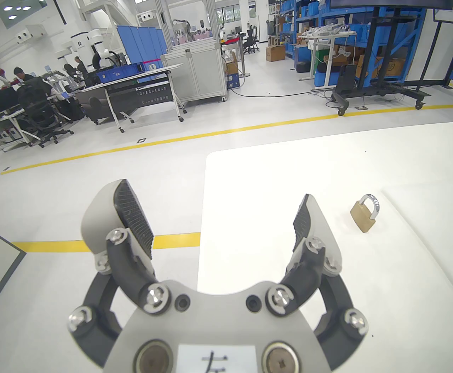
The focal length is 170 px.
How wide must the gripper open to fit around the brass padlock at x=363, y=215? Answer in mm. Around 53 millimeters.
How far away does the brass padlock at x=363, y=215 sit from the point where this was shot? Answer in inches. Around 10.6 inches.
